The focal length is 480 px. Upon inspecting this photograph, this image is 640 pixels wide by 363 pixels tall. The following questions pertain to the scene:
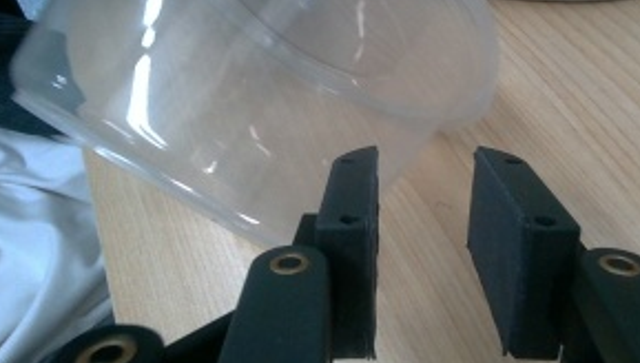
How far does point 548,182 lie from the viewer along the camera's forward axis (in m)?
0.158

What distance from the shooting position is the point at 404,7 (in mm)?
194

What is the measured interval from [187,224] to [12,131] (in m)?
0.170

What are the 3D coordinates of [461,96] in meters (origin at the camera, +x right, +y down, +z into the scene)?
(0.056, -0.033, 0.183)

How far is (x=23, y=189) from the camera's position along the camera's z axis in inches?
10.75

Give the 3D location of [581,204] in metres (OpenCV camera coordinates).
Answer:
(0.087, 0.008, 0.151)

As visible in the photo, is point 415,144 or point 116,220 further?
point 116,220

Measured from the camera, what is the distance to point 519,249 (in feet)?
0.239

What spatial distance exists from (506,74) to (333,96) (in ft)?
0.228

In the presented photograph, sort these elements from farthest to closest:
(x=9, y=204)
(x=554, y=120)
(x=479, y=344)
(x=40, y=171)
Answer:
(x=40, y=171) > (x=9, y=204) > (x=554, y=120) > (x=479, y=344)

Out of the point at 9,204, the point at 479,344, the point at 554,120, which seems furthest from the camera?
the point at 9,204

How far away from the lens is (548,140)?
0.541 feet

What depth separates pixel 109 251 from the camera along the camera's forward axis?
0.643 ft

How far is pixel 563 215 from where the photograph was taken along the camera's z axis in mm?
72

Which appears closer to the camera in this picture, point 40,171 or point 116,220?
point 116,220

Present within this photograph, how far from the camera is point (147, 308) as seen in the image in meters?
0.180

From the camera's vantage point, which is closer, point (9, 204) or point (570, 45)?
point (570, 45)

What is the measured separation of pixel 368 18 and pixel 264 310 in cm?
16.0

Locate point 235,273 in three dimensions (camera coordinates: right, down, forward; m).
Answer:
(-0.029, 0.032, 0.176)

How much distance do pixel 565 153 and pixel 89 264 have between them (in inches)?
8.29

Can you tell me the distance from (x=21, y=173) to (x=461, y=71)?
243 mm

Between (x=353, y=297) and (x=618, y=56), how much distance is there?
16.0 cm

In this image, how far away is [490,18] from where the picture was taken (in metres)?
0.194
